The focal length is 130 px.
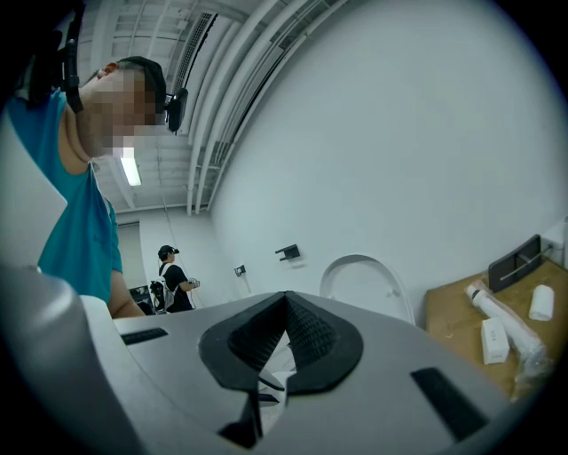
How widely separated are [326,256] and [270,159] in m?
0.921

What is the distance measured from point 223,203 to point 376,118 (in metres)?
2.175

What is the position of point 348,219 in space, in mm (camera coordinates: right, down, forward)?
(348, -40, 701)

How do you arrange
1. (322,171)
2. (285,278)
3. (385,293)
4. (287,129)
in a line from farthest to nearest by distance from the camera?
(285,278), (287,129), (322,171), (385,293)

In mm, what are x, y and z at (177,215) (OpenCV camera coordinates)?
(-2289, -227, 2395)

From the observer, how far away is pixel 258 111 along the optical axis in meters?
1.166

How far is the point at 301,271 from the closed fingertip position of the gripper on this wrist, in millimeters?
963

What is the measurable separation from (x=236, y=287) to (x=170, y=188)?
2245mm

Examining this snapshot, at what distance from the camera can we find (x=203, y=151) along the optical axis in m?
1.581

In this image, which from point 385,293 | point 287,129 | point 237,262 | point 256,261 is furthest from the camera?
point 237,262

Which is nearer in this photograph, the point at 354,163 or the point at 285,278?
the point at 354,163

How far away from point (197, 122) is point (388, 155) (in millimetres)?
1761

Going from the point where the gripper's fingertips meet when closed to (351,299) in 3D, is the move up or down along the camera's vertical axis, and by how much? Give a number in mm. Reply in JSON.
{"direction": "down", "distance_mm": 248}

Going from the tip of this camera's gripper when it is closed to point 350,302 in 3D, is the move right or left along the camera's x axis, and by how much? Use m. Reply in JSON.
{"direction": "right", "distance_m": 0.275}

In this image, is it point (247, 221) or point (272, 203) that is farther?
point (247, 221)

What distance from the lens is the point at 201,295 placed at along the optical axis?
2.099 metres

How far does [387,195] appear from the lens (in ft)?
1.765

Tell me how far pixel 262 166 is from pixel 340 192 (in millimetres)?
818

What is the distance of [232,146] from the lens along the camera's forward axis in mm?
1498

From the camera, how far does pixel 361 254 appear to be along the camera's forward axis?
444 millimetres

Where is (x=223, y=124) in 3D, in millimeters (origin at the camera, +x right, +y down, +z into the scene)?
(-729, -1192, 1279)

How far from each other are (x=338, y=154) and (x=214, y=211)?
2.498m

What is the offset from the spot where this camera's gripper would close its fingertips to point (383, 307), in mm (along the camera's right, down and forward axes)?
(364, 240, 272)

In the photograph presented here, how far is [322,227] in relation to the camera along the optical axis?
2.726ft

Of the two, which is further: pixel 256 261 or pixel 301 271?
pixel 256 261

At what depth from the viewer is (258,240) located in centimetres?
141.3

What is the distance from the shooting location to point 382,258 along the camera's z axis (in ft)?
1.917
